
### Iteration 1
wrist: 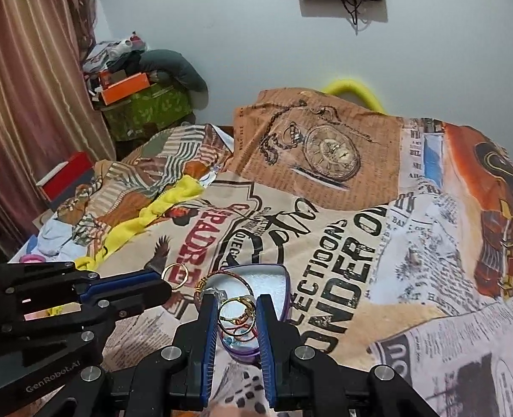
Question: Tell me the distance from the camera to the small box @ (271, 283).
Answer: 25.9 cm

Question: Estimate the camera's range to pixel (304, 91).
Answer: 63.2 cm

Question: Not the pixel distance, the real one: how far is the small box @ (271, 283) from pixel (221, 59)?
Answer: 150.3 cm


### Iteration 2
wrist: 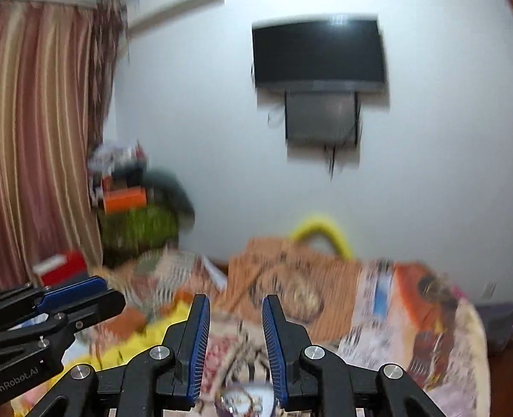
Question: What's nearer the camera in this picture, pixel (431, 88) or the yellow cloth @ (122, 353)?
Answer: The yellow cloth @ (122, 353)

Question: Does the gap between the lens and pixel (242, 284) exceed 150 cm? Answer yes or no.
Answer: No

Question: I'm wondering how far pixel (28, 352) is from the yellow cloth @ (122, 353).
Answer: 55.0 cm

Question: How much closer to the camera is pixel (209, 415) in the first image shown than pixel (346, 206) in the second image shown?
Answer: 127.5 cm

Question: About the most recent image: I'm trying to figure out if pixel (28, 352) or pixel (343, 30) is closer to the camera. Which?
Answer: Pixel (28, 352)

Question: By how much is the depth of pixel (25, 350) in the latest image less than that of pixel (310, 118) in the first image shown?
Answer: 47.2 cm

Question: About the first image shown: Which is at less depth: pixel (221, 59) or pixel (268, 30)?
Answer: Pixel (268, 30)

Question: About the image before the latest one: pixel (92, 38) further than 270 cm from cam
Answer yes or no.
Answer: No

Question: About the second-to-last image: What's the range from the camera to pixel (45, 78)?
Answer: 114.0 cm

